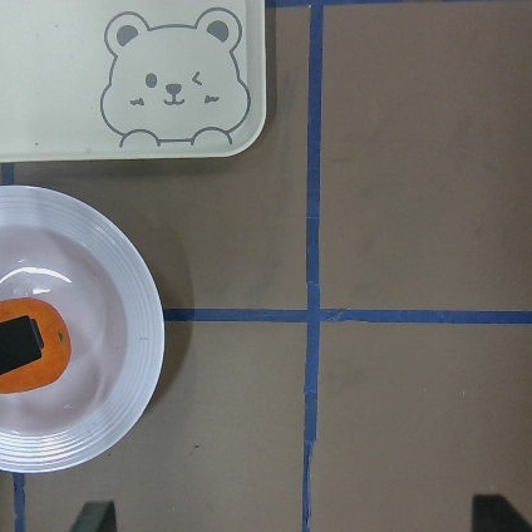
> Quick one: in the image, is the orange at x=45, y=370 down or up from the plate at x=0, y=244? Format: JSON
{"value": "down"}
> Please indicate whether the robot's gripper is to the left or right of the orange at x=45, y=370 in the image. Format: JSON
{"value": "right"}
> If the goal is to move the gripper away from the plate at x=0, y=244, is the correct sideways direction left or right? Format: JSON
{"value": "right"}
> Is 0.1 metres forward too short, in the sense that the gripper's fingertips would stop short of the plate at x=0, y=244? Format: JSON
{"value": true}
